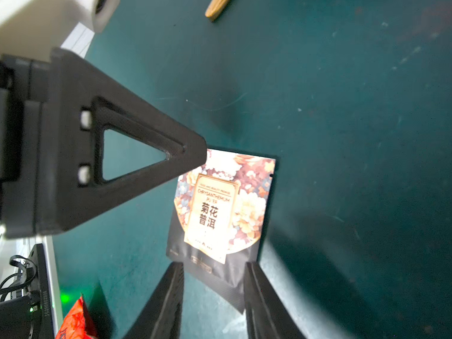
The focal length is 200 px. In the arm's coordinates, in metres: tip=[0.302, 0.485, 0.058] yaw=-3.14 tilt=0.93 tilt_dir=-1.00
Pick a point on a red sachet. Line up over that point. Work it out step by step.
Red sachet: at (78, 332)
Going straight down, the gripper lands at: (246, 262)
Error right in the image ≈ -0.177 m
Error up in the image ≈ -0.076 m
Image right, in the arm's axes = (cos(yaw), sin(yaw)) = (cos(-3.14), sin(-3.14)) = (-1.000, -0.002)
Image up, in the arm's axes = (-sin(yaw), cos(yaw)) = (0.002, -1.000)
Move = error right × image right + error up × image up = -0.177 × (-1.000, -0.002) + (-0.076) × (0.002, -1.000) = (0.177, 0.076) m
New position = tip + move = (0.302, 0.485) + (0.177, 0.076) = (0.479, 0.561) m
Distance to move = √(0.177² + 0.076²) = 0.193 m
Lined up before moving (within 0.02 m)? 0.193 ≥ 0.02, so no
